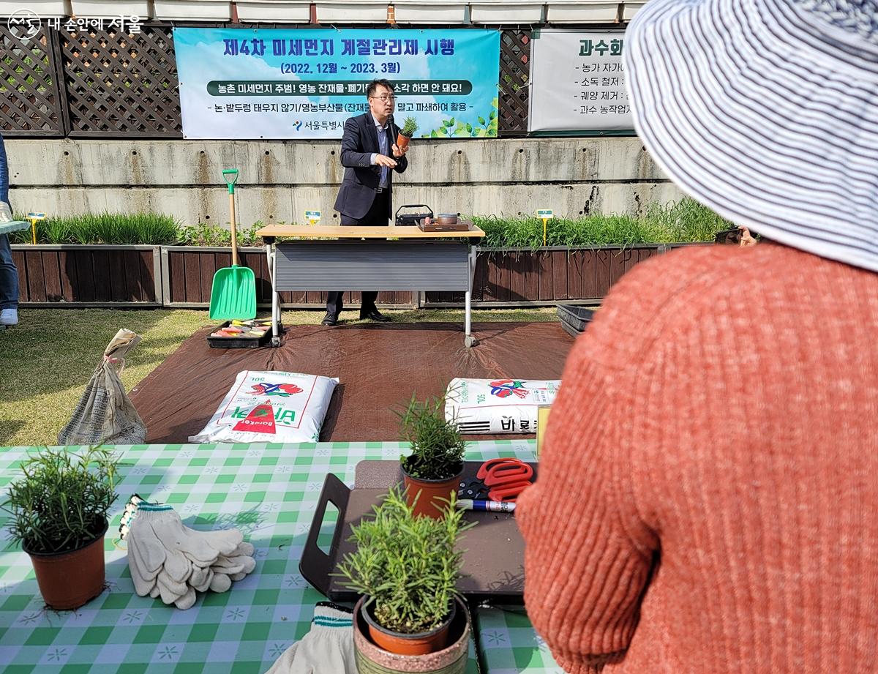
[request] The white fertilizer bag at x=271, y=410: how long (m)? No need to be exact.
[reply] The physical length of the white fertilizer bag at x=271, y=410 comes to roughly 0.7 metres.
